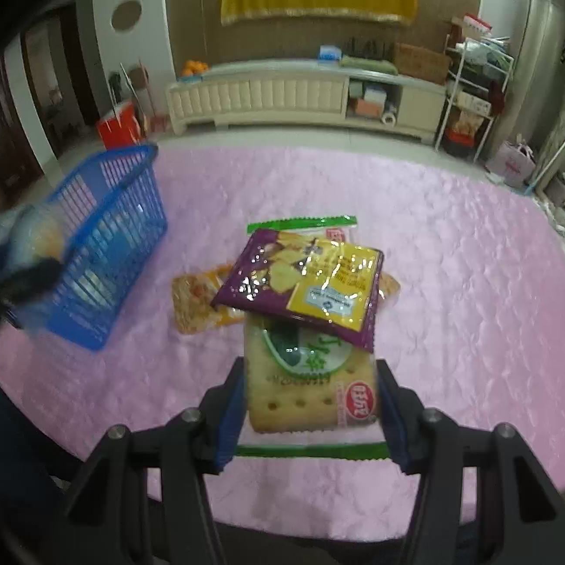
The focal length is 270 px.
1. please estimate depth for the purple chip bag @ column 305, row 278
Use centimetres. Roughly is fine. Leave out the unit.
11
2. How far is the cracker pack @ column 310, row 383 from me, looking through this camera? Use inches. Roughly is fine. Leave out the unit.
4
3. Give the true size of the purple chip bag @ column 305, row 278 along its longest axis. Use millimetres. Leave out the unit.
65
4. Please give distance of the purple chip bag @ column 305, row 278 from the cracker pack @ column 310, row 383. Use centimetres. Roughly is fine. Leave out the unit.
4
